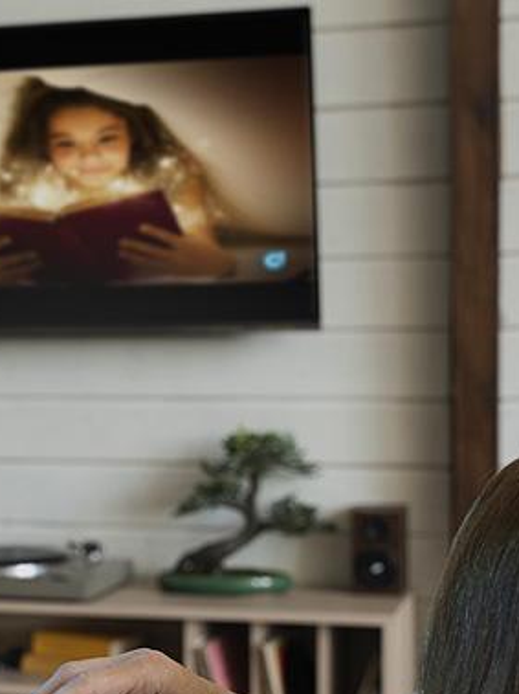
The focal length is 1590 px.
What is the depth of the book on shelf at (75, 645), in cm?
376.2
